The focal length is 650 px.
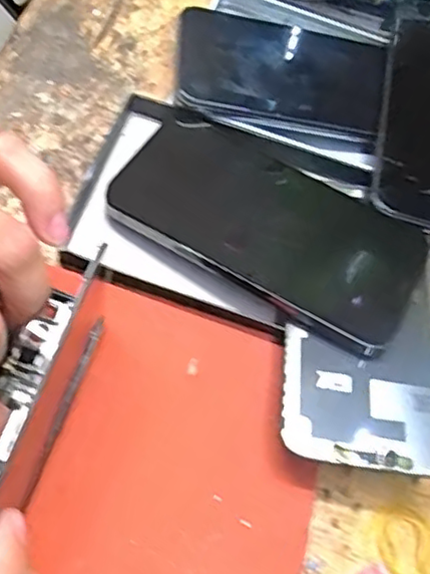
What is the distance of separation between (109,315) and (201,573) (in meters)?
0.107

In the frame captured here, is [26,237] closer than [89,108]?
Yes

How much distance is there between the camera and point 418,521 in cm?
28.3

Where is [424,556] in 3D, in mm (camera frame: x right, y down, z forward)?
(84, 107, 278)

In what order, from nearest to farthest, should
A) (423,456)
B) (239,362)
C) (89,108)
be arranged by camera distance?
(423,456), (239,362), (89,108)

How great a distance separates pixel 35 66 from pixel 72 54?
0.023 metres

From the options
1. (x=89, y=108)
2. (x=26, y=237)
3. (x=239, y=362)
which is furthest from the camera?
(x=89, y=108)

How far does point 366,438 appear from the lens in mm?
265

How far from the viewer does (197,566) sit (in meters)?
0.258

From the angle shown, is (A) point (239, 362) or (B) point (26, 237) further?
(A) point (239, 362)

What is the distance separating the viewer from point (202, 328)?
0.295 metres

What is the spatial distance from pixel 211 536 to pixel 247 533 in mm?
14

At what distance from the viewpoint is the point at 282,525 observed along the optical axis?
0.268 metres

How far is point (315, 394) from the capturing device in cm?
27.4

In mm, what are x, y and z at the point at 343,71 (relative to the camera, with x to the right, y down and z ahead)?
(73, -123, 358)

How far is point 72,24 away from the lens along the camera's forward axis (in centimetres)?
35.9

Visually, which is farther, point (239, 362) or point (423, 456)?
point (239, 362)

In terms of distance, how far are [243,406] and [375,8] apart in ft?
0.849

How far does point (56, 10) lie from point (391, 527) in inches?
12.48

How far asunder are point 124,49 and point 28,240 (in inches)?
7.17

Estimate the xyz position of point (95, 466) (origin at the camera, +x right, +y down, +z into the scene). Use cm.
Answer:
(-4.7, 7.0, 26.7)

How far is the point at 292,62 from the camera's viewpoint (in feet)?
1.141

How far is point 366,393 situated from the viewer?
0.275 meters
